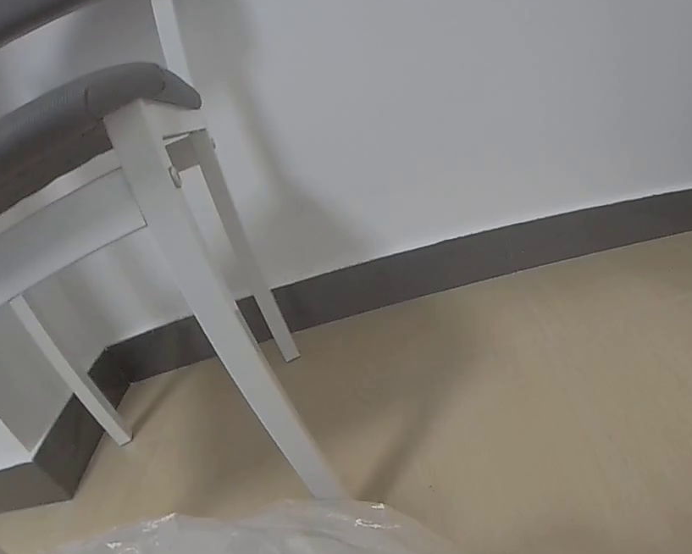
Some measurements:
Of point <266, 317> and point <115, 355>, the camera is closer to point <266, 317>.
Checking point <389, 498> against point <218, 42>, the farther from the camera turns out to be point <218, 42>.
Looking at point <157, 308> and point <440, 40>, the one further back is point <157, 308>.
The z-distance from the camera to point <130, 193> is 11 in.
The Euclidean distance from point <218, 42> to point <389, 498> measures 26 in.
